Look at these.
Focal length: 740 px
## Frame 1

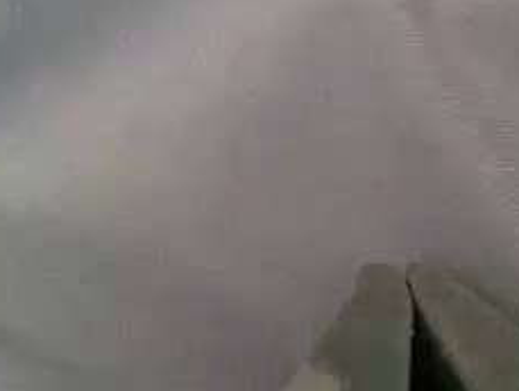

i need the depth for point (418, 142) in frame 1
about 4.4 inches
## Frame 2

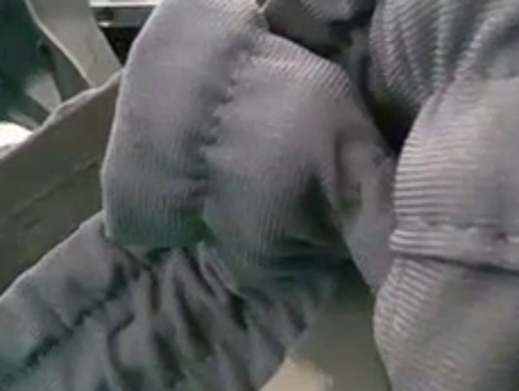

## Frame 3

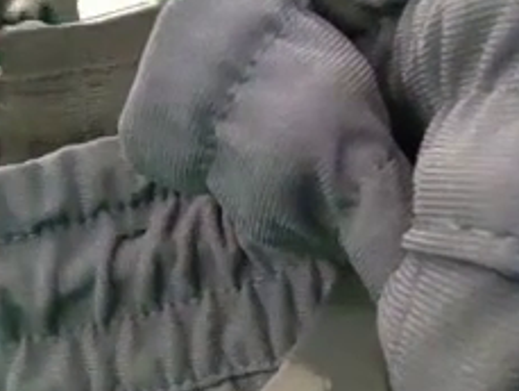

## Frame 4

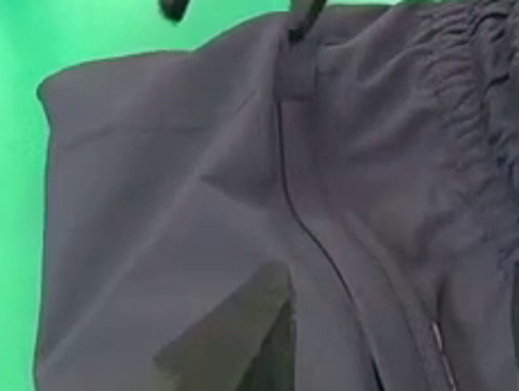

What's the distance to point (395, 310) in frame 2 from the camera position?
about 2.8 inches
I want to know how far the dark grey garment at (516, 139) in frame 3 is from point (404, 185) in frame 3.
about 0.9 inches
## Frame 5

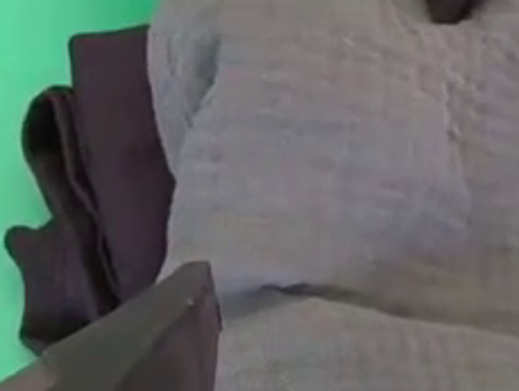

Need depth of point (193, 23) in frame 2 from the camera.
about 3.9 inches
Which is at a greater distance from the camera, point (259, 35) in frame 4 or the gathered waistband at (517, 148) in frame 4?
point (259, 35) in frame 4
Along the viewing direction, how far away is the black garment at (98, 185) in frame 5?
about 7.5 inches
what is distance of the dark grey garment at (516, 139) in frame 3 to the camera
about 2.7 inches
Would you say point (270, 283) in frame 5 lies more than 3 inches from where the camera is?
yes
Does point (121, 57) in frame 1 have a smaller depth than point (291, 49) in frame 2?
no
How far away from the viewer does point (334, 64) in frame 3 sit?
about 3.7 inches
